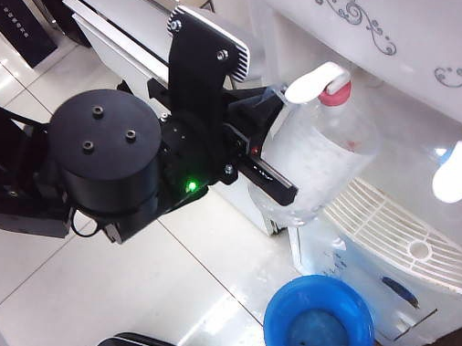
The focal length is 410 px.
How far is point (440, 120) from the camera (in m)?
0.302
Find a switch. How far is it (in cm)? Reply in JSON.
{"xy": [319, 81], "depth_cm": 28.3}
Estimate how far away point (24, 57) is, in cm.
162.6
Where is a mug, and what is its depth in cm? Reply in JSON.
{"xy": [319, 155], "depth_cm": 31.5}
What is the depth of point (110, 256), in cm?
120.0
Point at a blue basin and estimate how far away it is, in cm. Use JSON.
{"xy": [319, 330], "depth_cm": 91.2}
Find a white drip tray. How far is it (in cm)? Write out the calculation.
Location: (387, 235)
Edge pixels: (386, 261), (417, 219)
Apparent span = √((417 - 386)² + (261 - 219)²) = 52 px
Actual span ≈ 5.9 cm
Distance from the camera = focal length · actual span / apparent span = 410 · 5.9 / 52 = 46.5 cm
